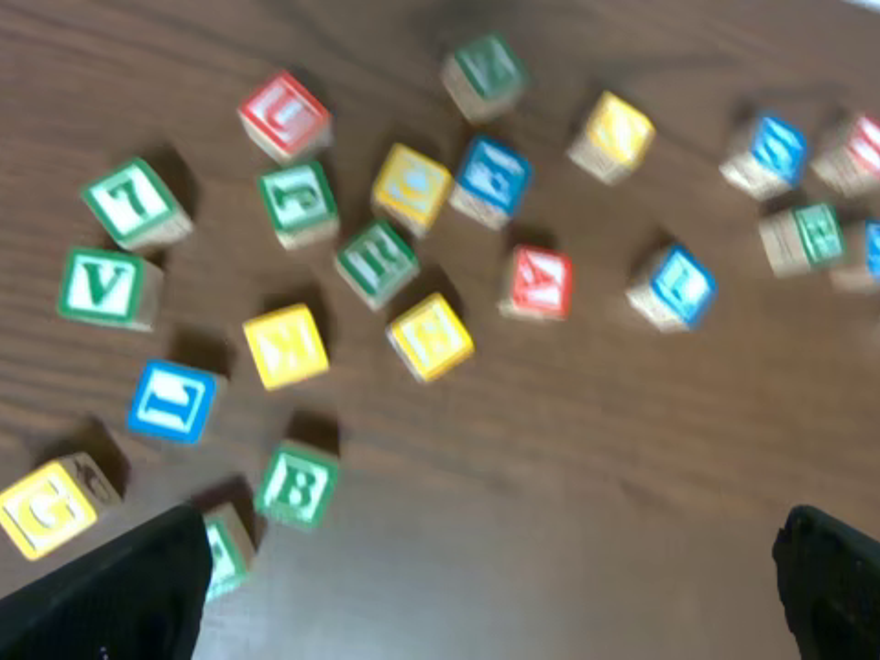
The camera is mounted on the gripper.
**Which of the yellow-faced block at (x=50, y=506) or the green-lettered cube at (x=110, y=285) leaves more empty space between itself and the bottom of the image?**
the green-lettered cube

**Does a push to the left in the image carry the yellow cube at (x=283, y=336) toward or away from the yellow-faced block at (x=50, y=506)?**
toward

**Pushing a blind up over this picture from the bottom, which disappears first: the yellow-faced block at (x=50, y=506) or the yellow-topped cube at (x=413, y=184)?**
the yellow-faced block

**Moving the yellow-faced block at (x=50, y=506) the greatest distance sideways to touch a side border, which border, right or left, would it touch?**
right

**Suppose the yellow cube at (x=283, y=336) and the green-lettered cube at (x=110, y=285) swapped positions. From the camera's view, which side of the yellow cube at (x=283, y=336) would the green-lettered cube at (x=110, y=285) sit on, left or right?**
right

